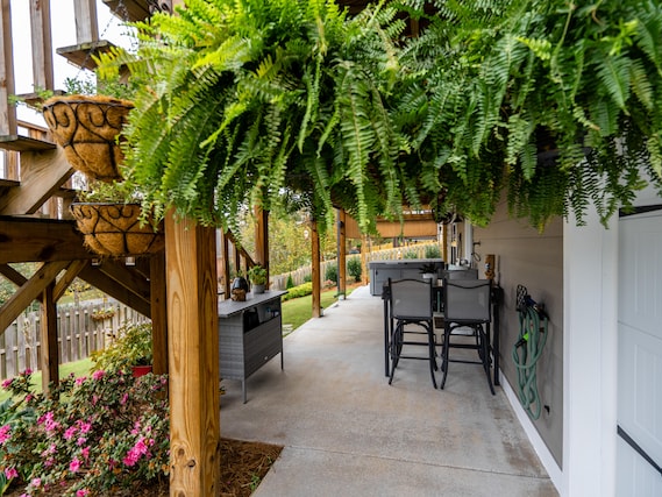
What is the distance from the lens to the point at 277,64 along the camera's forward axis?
724mm

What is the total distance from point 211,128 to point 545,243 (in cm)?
229

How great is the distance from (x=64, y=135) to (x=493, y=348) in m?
3.63

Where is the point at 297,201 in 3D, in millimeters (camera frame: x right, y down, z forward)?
(-100, -141, 1055)

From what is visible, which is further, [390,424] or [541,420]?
[390,424]

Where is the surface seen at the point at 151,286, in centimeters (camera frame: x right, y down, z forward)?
(-154, 33, 305)

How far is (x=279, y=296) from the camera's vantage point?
12.9ft

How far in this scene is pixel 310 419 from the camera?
2.89 m

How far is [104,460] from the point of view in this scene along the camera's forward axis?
191cm

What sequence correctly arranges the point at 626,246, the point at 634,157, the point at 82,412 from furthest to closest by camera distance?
the point at 82,412
the point at 626,246
the point at 634,157

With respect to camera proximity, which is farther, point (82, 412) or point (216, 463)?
point (82, 412)

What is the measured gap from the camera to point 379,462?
7.47 feet

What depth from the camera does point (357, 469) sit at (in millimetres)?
2228

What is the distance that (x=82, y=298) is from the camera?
22.2ft

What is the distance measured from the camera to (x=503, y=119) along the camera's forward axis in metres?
0.75

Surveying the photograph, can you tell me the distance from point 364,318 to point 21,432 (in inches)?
200

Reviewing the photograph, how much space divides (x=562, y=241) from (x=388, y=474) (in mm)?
1760

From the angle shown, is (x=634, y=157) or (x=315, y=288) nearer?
(x=634, y=157)

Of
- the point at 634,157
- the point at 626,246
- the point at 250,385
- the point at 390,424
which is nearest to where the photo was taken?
the point at 634,157

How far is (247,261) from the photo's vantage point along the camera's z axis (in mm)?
4574

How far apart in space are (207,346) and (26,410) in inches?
98.0

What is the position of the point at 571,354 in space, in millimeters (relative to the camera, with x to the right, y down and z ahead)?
(1251, 548, 1766)

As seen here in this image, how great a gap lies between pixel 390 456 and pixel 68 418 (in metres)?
2.00
